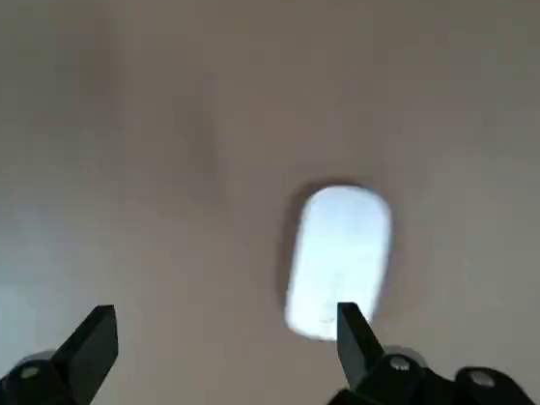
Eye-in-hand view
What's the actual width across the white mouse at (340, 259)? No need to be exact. 6 centimeters
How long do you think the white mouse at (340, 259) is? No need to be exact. 11 centimeters
